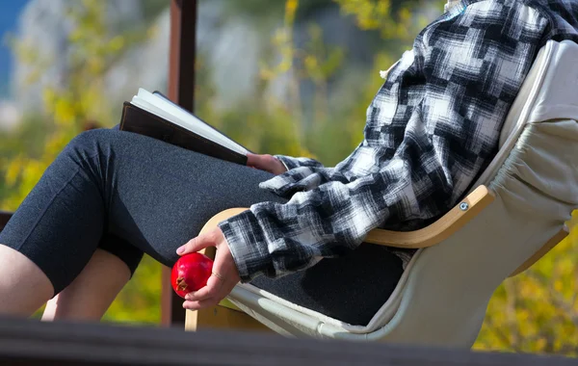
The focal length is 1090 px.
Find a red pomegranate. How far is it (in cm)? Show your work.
Position in the image: (191, 273)
Endpoints: (173, 289), (208, 257)
Apparent size = sqrt((208 - 173)**2 + (289 - 257)**2) = 47 px
Actual size ~ 6.8 cm
Distance = focal length * actual size / apparent size = 1090 * 6.8 / 47 = 157.7 cm
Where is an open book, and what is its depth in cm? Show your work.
Position in the image: (177, 127)
Endpoints: (124, 104), (246, 156)
Apparent size = sqrt((246 - 124)**2 + (156 - 104)**2) = 133 px
Actual size ~ 21.7 cm
Distance = focal length * actual size / apparent size = 1090 * 21.7 / 133 = 177.8 cm
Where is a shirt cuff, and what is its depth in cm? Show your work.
Position in the image: (248, 246)
Endpoints: (236, 215), (259, 274)
Apparent size = sqrt((259 - 236)**2 + (274 - 215)**2) = 63 px
Actual size ~ 9.4 cm
Distance = focal length * actual size / apparent size = 1090 * 9.4 / 63 = 162.6 cm
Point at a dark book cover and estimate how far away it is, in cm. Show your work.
Position in the image: (173, 134)
Endpoints: (122, 114), (246, 162)
Apparent size = sqrt((246 - 122)**2 + (162 - 114)**2) = 133 px
Actual size ~ 21.6 cm
Distance = focal length * actual size / apparent size = 1090 * 21.6 / 133 = 177.0 cm
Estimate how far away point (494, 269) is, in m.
1.71
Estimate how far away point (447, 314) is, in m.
1.70
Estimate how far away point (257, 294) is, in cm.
177.1
